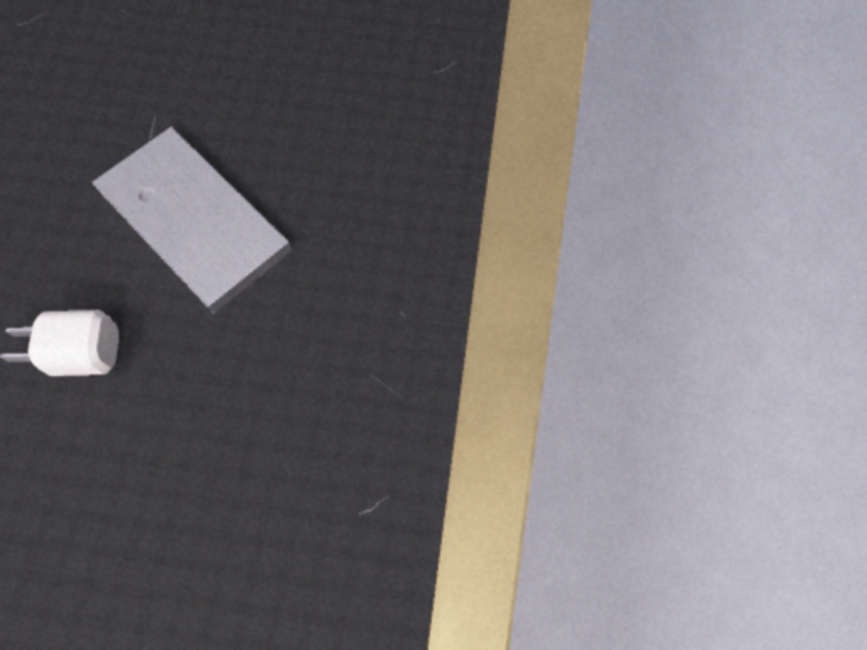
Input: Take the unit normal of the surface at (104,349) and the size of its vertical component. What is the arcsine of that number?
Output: approx. 1°
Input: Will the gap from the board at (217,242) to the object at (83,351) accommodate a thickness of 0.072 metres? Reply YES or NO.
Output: NO
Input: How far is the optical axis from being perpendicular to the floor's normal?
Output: approx. 68°
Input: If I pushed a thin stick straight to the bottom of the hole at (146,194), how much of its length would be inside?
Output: approx. 0.003 metres
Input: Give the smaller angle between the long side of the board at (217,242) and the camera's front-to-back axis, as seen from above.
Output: approx. 46°
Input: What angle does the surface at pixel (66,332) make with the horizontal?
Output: approx. 0°
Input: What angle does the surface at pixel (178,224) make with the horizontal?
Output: approx. 0°
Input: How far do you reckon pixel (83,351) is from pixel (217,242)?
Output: approx. 0.081 metres
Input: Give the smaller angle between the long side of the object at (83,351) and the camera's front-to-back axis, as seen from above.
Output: approx. 87°
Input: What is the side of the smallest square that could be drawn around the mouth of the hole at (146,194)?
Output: approx. 0.009 metres
